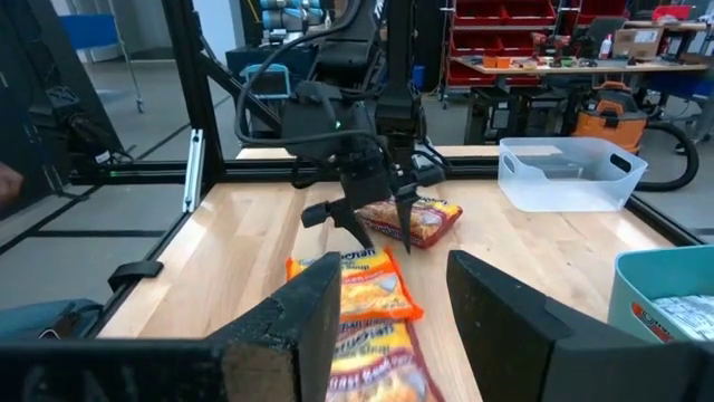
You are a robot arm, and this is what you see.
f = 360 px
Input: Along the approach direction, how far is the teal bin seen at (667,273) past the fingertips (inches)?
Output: 8.5
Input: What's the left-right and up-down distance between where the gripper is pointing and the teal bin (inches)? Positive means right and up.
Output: (11.7, -5.3)
